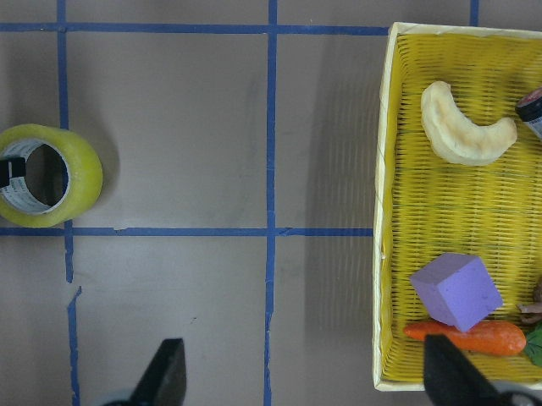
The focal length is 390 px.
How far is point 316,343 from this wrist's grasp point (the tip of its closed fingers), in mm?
357

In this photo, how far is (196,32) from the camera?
45.3 centimetres

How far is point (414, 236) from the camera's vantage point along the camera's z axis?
18.66 inches

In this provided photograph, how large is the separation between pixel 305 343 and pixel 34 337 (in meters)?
0.337

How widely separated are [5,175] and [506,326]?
58.8cm

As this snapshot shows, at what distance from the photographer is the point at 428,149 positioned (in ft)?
1.522

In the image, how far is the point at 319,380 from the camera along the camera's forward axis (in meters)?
0.498

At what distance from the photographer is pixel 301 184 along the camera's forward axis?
47.4cm

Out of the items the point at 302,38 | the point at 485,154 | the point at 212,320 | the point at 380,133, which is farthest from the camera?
the point at 212,320

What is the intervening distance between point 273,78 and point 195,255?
0.232 m

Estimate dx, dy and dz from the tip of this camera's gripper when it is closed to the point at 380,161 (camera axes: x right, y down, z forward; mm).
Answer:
(99, -101, 243)

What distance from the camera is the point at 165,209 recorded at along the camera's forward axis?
18.64 inches

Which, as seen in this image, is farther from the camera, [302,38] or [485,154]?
[302,38]

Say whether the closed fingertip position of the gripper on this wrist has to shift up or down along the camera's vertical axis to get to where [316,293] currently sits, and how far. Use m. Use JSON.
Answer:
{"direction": "down", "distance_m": 0.054}

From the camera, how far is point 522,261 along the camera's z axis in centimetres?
48.1

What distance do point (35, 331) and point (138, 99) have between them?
1.028 ft

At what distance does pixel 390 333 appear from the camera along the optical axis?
1.525ft

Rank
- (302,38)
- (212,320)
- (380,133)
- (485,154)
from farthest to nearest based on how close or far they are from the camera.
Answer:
(212,320)
(302,38)
(485,154)
(380,133)

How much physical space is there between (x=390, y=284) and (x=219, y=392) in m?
0.253

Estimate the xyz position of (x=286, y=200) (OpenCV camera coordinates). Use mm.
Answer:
(17, -3, 475)

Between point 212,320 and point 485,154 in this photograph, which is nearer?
point 485,154

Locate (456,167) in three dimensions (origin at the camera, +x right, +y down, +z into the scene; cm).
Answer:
(21.8, -4.3, 46.9)

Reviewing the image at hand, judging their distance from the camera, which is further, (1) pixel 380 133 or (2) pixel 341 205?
(2) pixel 341 205

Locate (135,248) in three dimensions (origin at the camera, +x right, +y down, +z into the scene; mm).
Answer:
(-166, 55, 478)

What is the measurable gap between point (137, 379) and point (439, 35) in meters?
0.530

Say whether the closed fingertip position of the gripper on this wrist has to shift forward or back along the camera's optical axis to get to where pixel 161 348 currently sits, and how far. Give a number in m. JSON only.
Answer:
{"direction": "back", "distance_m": 0.024}

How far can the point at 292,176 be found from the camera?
472mm
